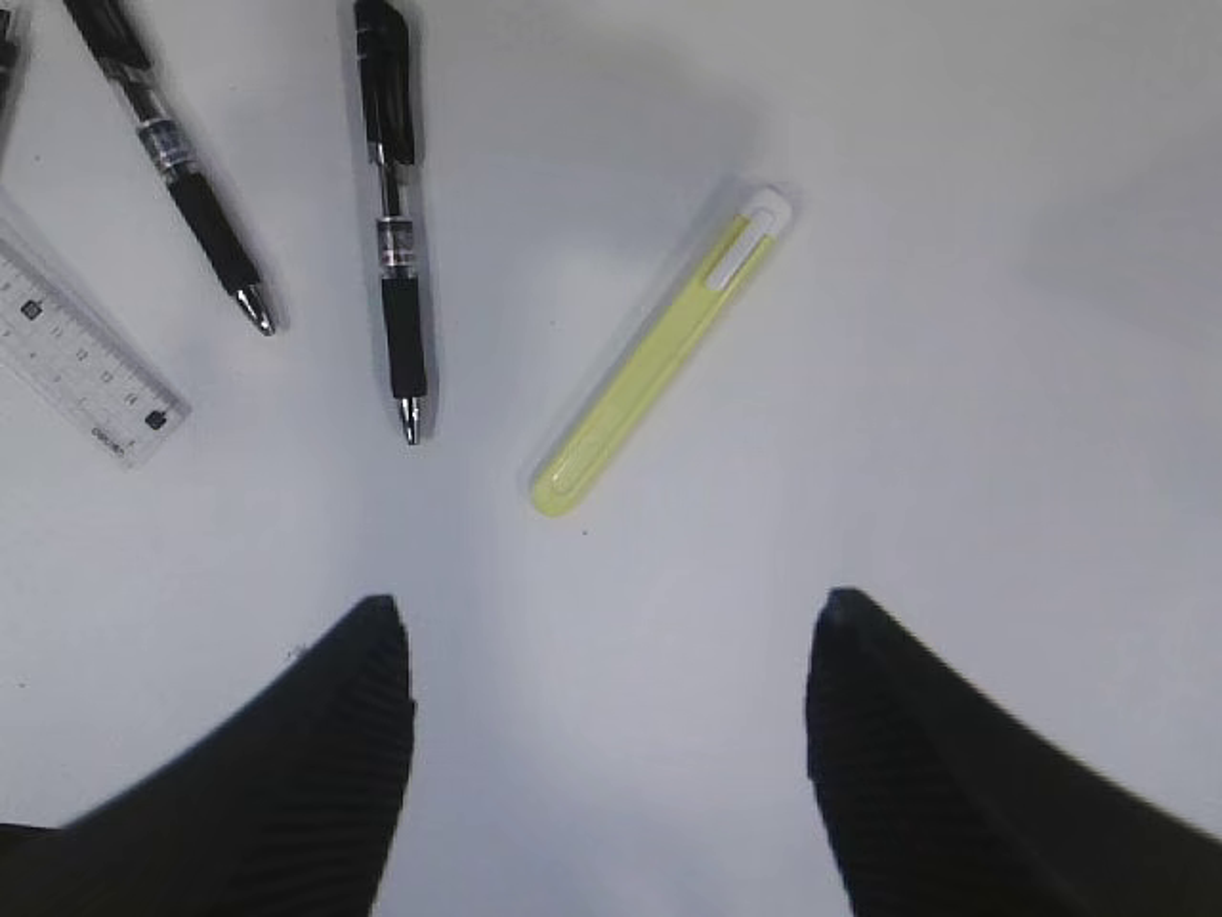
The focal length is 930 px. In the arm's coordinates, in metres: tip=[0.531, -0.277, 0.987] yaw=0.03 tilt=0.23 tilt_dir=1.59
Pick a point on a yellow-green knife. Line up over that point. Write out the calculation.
Yellow-green knife: pixel (661, 354)
Where the gripper would land: (594, 382)
Gap right in the image ≈ 0.021 m
Gap up in the image ≈ 0.010 m
Image right, in the arm's axes = (cos(yaw), sin(yaw)) = (cos(0.03), sin(0.03)) = (1.000, 0.030)
Image up, in the arm's axes = (-sin(yaw), cos(yaw)) = (-0.030, 1.000)
Move = gap right × image right + gap up × image up = 0.021 × (1.000, 0.030) + 0.010 × (-0.030, 1.000) = (0.021, 0.011) m
New position = tip + move = (0.531, -0.277) + (0.021, 0.011) = (0.552, -0.266) m
Distance to move = √(0.021² + 0.011²) = 0.024 m
Lined up already (within 0.02 m)? 0.024 ≥ 0.02, so no
